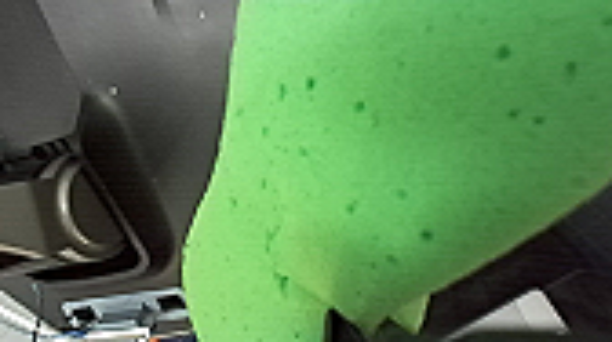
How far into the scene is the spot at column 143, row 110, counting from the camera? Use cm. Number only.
37.8
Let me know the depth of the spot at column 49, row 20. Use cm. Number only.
35.7
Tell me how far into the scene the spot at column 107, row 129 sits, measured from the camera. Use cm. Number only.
39.1
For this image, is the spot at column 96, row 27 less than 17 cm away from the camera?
Nope
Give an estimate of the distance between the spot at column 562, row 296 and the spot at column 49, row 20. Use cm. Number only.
76.1
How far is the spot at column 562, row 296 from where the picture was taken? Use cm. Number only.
45.9
